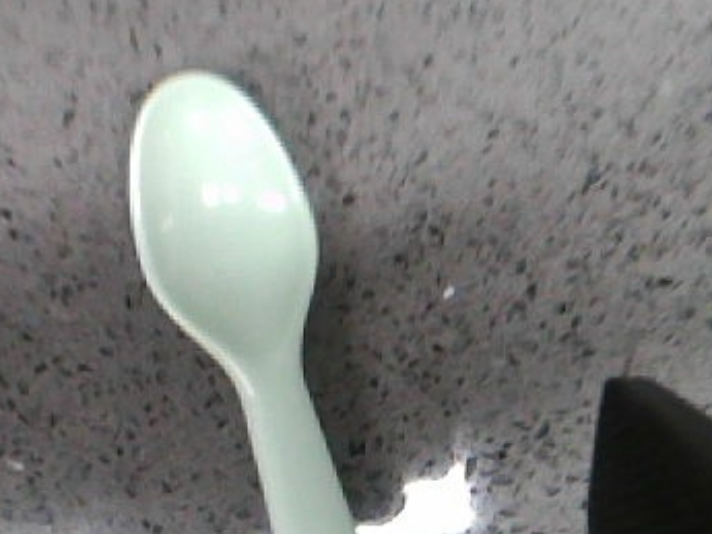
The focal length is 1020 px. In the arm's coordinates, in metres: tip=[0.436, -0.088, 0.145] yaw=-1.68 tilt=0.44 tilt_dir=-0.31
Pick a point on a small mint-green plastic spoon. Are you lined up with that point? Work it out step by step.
Small mint-green plastic spoon: pixel (230, 215)
Where the gripper would land: (236, 382)
Offset right in the picture ≈ -0.002 m
Offset up in the picture ≈ 0.032 m
Picture right, in the arm's axes = (cos(yaw), sin(yaw)) = (cos(-1.68), sin(-1.68)) = (-0.109, -0.994)
Picture up, in the arm's axes = (-sin(yaw), cos(yaw)) = (0.994, -0.109)
Move = offset right × picture right + offset up × picture up = -0.002 × (-0.109, -0.994) + 0.032 × (0.994, -0.109) = (0.032, -0.002) m
Target = tip + move = (0.436, -0.088) + (0.032, -0.002) = (0.468, -0.090) m
Length of the move = √(0.032² + (-0.002)²) = 0.032 m
Lined up (within 0.02 m)? 0.032 ≥ 0.02, so no
